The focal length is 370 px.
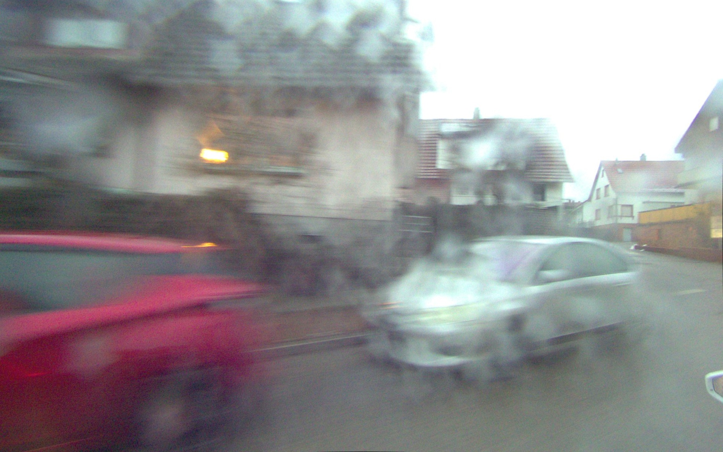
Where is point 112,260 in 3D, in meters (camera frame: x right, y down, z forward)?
(-1.60, 0.19, 2.35)

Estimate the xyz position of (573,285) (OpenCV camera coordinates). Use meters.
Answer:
(2.51, 0.66, 4.45)

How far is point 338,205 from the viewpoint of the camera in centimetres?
778

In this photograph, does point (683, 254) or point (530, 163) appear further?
point (683, 254)

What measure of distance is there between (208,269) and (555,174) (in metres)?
23.1

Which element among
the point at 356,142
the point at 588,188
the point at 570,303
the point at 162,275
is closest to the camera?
the point at 162,275

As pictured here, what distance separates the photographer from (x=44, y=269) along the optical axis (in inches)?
87.8

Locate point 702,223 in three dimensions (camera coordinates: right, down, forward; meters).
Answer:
(17.39, -0.26, 19.06)

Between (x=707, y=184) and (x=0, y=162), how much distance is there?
122 ft

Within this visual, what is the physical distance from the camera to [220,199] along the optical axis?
5893 mm

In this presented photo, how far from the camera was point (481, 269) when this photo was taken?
14.8 ft

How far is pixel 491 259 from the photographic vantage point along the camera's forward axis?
578cm

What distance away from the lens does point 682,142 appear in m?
29.1

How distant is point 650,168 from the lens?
45.6m

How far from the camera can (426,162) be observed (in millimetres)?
23895

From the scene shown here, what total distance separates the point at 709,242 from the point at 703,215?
4.41 ft

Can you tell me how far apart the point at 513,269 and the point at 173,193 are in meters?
5.88

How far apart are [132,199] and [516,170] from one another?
11.0 meters

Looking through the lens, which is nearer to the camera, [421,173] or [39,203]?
[39,203]

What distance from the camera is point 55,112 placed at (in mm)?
8398

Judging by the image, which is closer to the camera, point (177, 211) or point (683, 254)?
point (177, 211)

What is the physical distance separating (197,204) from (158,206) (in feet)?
1.72

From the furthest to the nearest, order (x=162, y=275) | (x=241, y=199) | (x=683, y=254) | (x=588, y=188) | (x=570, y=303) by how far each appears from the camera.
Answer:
1. (x=588, y=188)
2. (x=683, y=254)
3. (x=241, y=199)
4. (x=570, y=303)
5. (x=162, y=275)
